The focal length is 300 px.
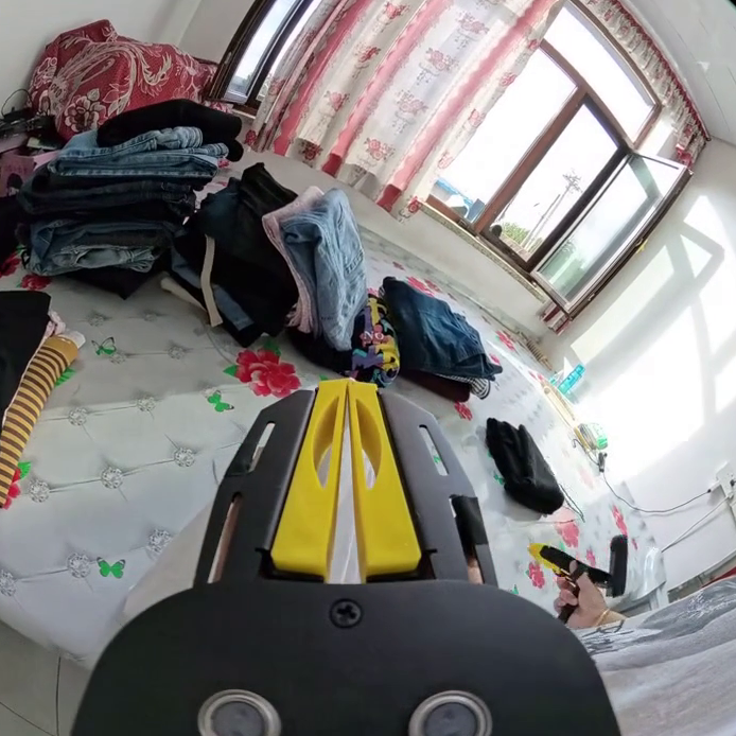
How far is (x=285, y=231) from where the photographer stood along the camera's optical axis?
0.43m

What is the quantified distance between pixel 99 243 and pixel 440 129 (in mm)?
1644

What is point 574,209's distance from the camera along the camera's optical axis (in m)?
1.76

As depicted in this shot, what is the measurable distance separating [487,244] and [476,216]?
204mm

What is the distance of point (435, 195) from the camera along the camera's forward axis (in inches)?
68.18

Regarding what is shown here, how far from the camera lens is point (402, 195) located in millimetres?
1487

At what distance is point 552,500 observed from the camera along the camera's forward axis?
27.43 inches

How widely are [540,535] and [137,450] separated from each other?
93.7 centimetres

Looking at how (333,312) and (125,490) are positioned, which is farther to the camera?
(333,312)

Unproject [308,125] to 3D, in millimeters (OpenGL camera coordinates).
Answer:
(-288, 1254, -1228)

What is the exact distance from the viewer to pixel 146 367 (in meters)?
0.42

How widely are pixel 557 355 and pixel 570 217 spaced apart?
105.9 centimetres

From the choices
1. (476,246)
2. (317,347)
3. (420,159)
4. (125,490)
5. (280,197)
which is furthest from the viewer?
(476,246)

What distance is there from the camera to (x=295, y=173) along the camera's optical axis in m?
1.38

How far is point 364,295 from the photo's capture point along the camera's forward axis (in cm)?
72.4

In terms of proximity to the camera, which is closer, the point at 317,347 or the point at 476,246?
the point at 317,347

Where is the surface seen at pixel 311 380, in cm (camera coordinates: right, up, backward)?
(-12.0, -2.5, -62.1)

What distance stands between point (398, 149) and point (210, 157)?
1.29 m

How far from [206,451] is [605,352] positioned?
2311 millimetres

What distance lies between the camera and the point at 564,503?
85.0 centimetres

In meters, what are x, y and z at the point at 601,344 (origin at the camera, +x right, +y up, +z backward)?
(1.649, 0.186, -1.732)

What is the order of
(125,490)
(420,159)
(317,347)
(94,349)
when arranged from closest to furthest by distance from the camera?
1. (125,490)
2. (94,349)
3. (317,347)
4. (420,159)
